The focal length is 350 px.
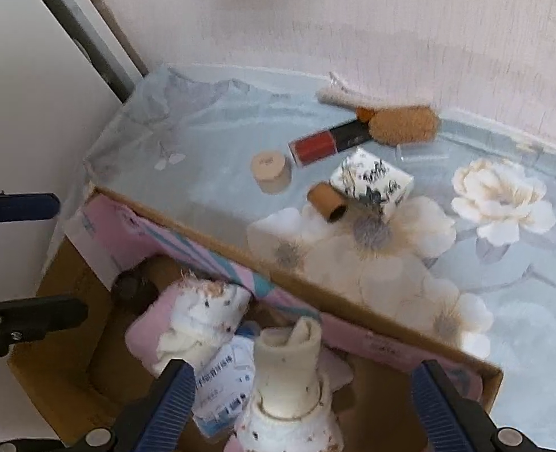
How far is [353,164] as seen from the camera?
0.304m

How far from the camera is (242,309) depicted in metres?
0.235

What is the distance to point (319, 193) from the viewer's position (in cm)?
29.9

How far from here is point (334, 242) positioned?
0.939 ft

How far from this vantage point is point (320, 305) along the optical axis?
7.34 inches

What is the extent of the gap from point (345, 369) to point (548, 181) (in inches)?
9.60

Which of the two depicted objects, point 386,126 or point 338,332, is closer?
point 338,332

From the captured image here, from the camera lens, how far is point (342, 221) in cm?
29.3

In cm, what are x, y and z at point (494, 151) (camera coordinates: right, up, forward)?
(19.5, 7.3, 27.2)

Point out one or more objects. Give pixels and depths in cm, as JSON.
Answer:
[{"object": "lipstick tube", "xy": [330, 143], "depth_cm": 32.5}]

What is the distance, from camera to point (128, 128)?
15.96 inches

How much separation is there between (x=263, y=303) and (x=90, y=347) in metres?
0.177

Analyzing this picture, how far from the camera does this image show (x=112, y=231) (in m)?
0.271

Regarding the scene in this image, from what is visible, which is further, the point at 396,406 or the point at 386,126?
the point at 386,126

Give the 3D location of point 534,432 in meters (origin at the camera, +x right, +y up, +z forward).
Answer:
(0.182, -0.142, 0.166)

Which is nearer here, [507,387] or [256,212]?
[507,387]

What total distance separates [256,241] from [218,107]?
0.182m

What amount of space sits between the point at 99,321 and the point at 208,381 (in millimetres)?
137
